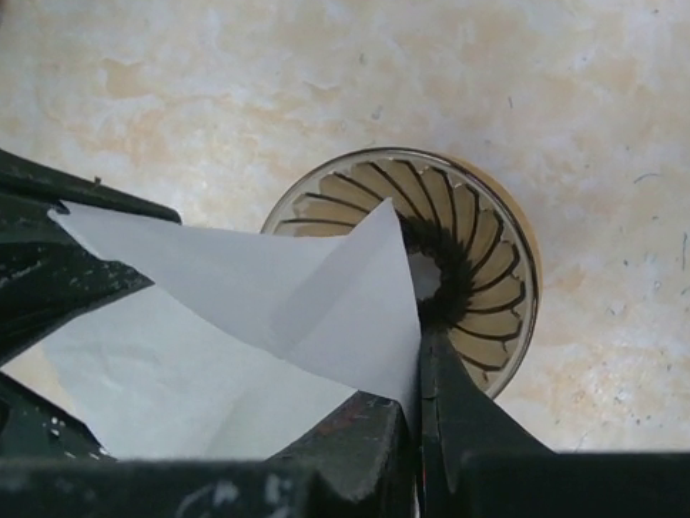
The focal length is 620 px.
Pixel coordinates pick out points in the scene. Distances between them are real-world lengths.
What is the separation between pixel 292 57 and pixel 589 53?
20.4 cm

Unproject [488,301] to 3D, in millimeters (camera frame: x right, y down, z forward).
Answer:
(59, 17, 246)

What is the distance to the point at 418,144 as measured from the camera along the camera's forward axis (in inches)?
16.62

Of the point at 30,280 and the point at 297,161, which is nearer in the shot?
the point at 30,280

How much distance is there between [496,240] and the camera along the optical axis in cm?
22.6

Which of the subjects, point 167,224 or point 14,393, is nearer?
point 167,224

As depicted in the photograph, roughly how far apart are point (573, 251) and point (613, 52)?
0.135 meters

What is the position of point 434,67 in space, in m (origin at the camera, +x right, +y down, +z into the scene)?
(0.061, -0.130, 0.416)

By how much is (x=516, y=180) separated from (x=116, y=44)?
0.305 metres

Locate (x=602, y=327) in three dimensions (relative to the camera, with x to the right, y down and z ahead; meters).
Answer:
(0.175, 0.047, 0.398)

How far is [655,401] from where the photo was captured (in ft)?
1.286

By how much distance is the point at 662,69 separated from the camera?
0.377 m

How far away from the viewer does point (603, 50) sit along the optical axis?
38.6 cm

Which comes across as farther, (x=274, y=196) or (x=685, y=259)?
(x=274, y=196)

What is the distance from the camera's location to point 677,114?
0.377 m

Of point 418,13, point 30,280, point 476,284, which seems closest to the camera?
point 30,280

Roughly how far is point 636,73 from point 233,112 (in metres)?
0.280

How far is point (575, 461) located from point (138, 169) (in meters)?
0.478

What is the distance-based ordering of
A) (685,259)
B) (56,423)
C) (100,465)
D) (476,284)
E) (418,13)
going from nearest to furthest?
(100,465)
(476,284)
(685,259)
(418,13)
(56,423)

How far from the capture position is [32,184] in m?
0.125

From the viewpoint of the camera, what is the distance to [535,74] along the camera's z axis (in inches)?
15.70

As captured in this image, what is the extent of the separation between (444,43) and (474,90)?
0.038 m

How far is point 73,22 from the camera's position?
1.580 ft
